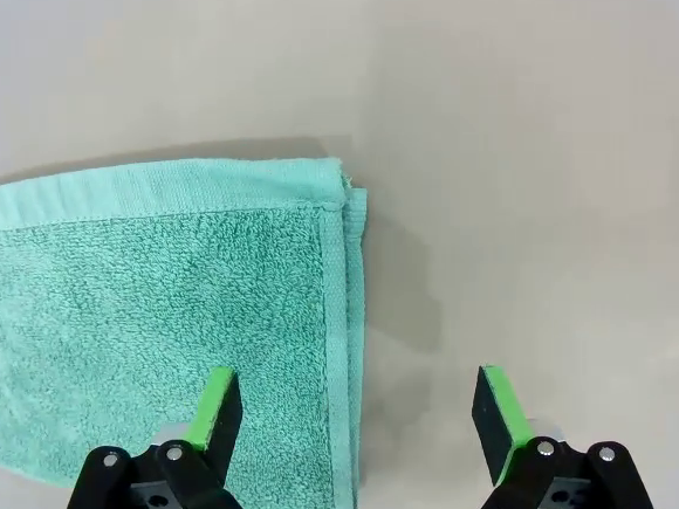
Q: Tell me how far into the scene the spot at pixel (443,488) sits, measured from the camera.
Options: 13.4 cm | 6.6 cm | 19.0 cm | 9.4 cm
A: 19.0 cm
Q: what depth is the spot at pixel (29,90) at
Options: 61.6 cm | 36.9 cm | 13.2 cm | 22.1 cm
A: 13.2 cm
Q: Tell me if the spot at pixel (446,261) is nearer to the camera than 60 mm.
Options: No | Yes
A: No
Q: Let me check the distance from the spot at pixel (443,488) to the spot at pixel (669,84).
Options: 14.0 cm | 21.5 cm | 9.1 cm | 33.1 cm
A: 21.5 cm
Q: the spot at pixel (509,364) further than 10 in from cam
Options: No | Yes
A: No
